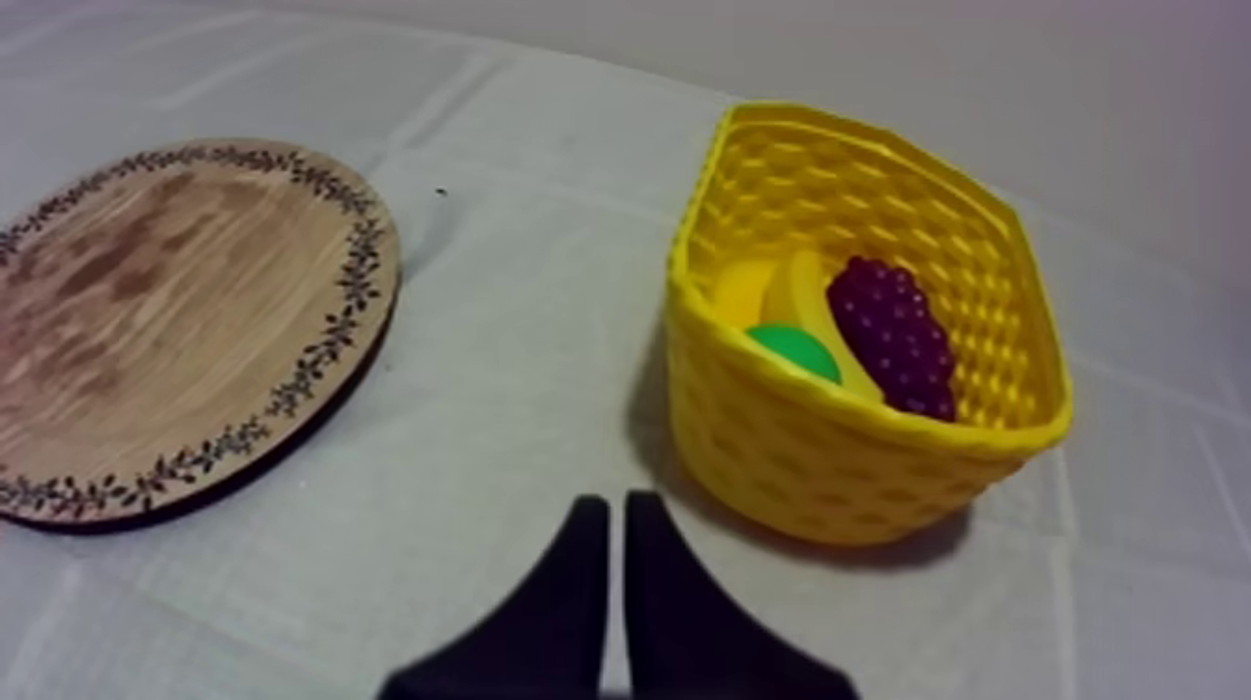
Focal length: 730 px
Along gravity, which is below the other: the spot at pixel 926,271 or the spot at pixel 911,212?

The spot at pixel 926,271

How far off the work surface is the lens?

10.6 inches

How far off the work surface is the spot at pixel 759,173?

2.6 inches

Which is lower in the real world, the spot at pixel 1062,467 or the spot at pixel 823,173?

The spot at pixel 1062,467

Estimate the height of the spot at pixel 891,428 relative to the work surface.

4.0 inches

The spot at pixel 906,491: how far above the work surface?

2.6 inches

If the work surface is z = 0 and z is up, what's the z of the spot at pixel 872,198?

2.5 inches

